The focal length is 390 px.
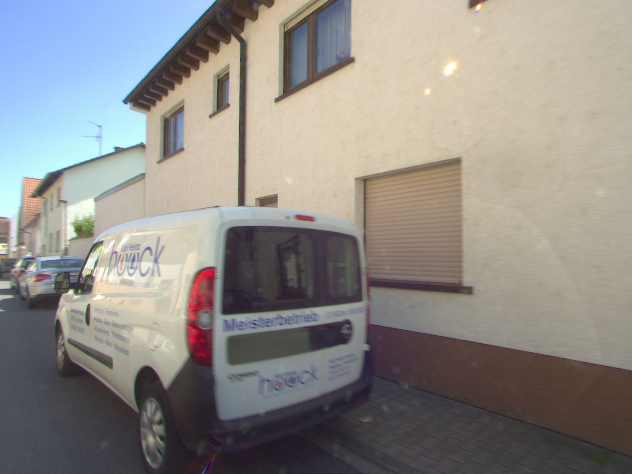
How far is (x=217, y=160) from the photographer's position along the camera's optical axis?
28.0 ft

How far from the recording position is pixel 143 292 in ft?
9.64

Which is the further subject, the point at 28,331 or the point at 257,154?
the point at 28,331

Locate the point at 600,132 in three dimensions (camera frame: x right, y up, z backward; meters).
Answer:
(2.34, 0.83, -3.12)

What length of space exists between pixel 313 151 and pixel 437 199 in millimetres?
2253

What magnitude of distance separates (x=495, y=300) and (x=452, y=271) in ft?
2.03

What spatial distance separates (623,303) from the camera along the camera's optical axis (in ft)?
9.64

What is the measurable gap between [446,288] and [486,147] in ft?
4.79

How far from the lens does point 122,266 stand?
3392 mm

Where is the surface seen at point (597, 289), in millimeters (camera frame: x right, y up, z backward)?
(2316, -413, -3100)

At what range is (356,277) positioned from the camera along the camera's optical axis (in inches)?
131

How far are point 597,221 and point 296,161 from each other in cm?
426

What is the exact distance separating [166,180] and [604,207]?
10.3 metres

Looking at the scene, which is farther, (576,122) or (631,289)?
(576,122)

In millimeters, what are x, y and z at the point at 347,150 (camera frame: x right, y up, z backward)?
(440, 1154, -5377)

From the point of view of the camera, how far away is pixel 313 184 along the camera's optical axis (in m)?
5.94

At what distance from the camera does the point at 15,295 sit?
48.0 ft

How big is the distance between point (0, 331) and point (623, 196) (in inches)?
392

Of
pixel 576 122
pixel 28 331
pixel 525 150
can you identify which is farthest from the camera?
pixel 28 331

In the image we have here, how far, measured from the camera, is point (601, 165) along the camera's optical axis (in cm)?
312

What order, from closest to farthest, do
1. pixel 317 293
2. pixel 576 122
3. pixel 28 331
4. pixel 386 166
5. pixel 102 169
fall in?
pixel 317 293
pixel 576 122
pixel 386 166
pixel 28 331
pixel 102 169

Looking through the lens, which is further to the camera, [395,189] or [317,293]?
[395,189]

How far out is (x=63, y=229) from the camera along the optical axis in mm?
24846
